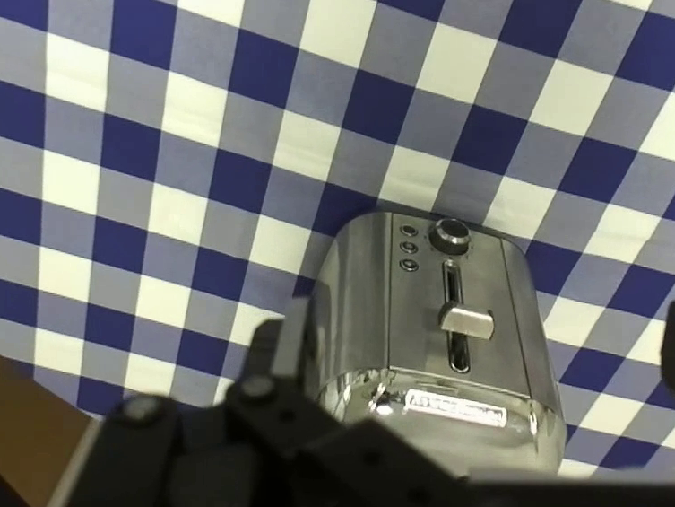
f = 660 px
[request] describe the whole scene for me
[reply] A shiny metal toaster sits on a checkered cloth, seen from above at an angle. Its end panel has a knob, a few small buttons and a lever in a slot. Blurry dark gripper parts cover the bottom of the view, and there's a brown patch in the lower left corner.
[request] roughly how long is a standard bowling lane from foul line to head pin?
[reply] It's 60 feet, or about 18.3 metres.
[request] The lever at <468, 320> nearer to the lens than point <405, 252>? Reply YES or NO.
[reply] YES
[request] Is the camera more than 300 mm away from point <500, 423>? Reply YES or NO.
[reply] YES
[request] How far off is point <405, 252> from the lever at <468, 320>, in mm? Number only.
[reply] 82
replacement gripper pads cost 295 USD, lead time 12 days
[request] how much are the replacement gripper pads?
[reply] 295 USD
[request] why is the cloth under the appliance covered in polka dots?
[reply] It isn't polka-dotted, the cloth has a blue and white check pattern.
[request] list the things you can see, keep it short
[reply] Toaster, checkered cloth, dark gripper parts, brown surface in the corner
